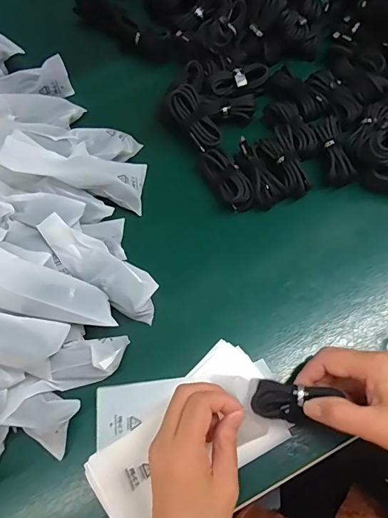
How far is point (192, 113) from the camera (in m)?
0.448
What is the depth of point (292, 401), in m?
0.325
